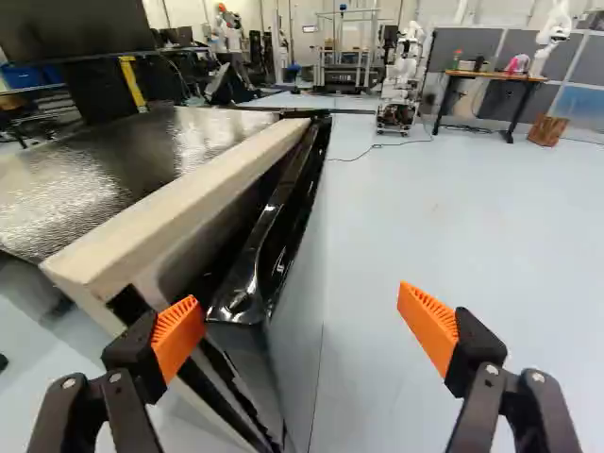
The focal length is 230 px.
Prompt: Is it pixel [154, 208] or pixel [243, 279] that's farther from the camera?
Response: pixel [154, 208]

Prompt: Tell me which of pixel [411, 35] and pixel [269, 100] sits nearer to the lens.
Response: pixel [411, 35]

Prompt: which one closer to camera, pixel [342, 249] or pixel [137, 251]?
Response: pixel [137, 251]

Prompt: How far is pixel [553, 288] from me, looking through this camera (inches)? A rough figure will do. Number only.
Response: 43

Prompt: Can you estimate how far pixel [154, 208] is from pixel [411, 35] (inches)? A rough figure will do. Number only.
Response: 128

